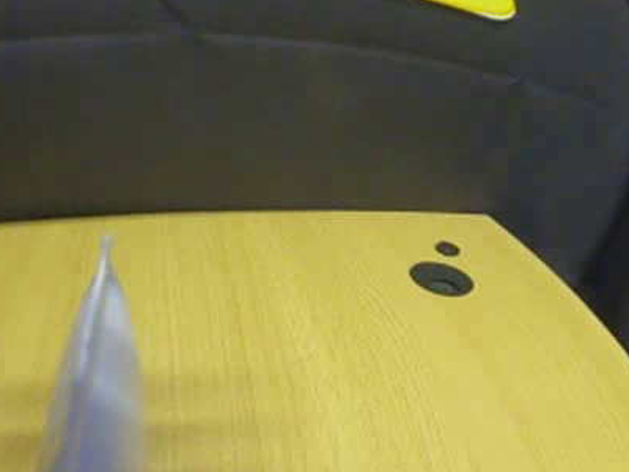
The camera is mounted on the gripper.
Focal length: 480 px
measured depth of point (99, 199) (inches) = 16
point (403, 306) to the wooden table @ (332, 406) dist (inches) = 5
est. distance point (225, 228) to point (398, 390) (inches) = 9
